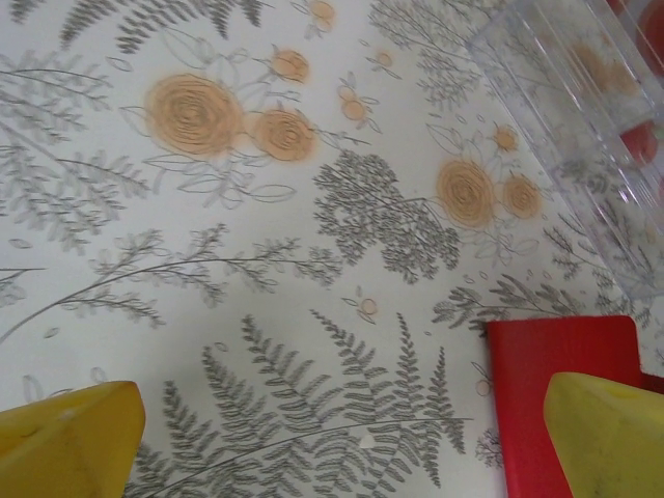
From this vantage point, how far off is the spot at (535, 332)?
19.7 centimetres or so.

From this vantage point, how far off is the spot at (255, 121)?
18.9 centimetres or so.

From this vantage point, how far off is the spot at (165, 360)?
15.1 centimetres or so.

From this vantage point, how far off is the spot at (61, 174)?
15.3 centimetres or so.

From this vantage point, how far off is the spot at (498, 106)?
25.5 centimetres or so.

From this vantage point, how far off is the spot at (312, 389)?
16.9 centimetres or so.

